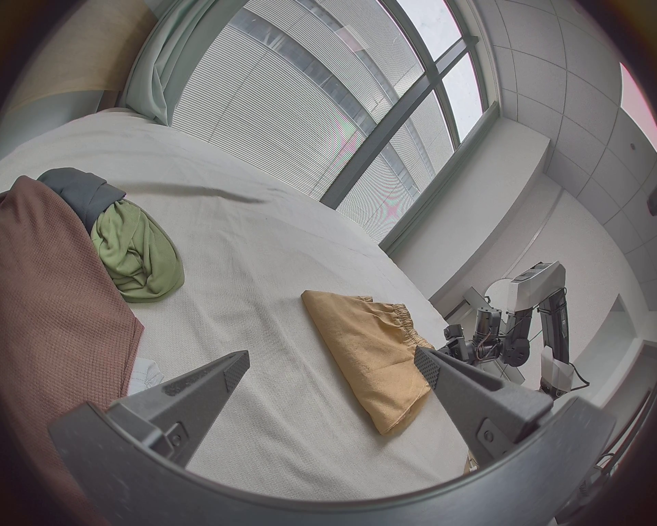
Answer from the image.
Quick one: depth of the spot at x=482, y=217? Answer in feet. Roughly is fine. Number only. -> 5
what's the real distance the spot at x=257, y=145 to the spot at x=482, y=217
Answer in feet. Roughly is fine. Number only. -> 7
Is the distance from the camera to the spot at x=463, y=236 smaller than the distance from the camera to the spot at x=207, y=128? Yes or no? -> no
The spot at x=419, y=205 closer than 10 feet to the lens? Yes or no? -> yes
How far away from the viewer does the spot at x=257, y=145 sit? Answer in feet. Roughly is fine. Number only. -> 3
